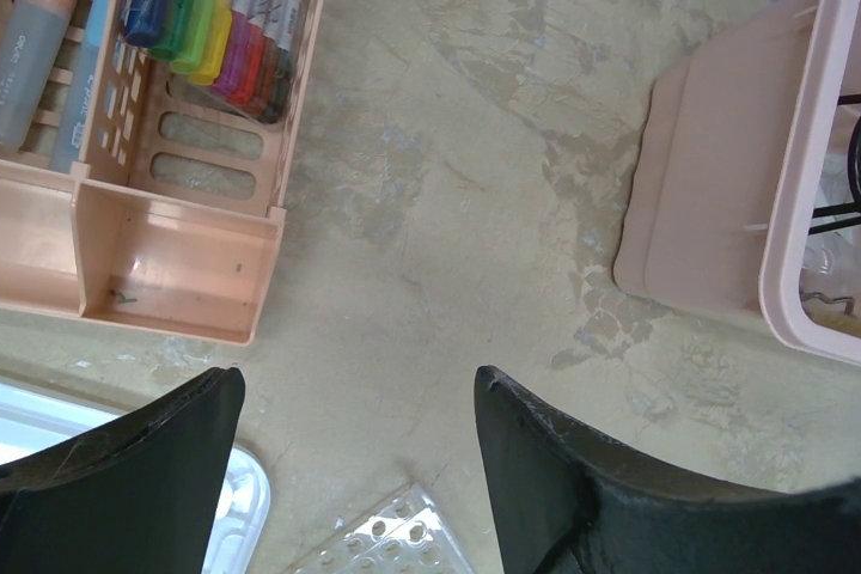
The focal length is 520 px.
How far forward must the end effector still travel before its fingertips draw level with the pink bin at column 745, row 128? Tell me briefly.

167 mm.

What lateral offset separates the pink bin from the gripper's fingertips? Tell me briefly.

203 mm to the right, roughly.

